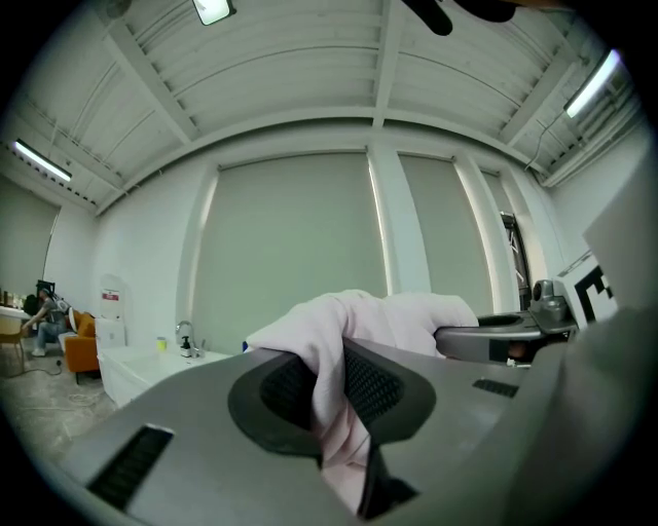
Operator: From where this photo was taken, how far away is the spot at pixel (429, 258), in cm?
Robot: 106.2
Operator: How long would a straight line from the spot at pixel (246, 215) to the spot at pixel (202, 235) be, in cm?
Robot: 48.7
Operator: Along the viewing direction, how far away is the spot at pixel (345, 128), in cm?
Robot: 117.0
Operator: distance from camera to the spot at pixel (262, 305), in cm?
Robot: 103.4
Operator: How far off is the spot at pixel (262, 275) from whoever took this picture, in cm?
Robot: 108.4
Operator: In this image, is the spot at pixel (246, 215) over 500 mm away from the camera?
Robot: yes
